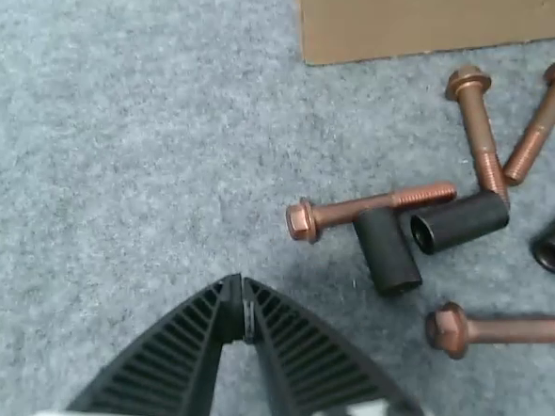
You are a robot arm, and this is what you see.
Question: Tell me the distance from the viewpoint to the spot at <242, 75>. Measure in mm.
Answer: 241 mm

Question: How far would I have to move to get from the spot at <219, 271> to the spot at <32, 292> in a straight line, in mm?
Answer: 85 mm

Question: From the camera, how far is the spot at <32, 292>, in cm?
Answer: 18.8 cm

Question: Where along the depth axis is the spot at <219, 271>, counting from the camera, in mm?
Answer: 186 mm

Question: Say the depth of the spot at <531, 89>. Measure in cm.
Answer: 21.9 cm

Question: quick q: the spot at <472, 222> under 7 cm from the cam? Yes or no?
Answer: no

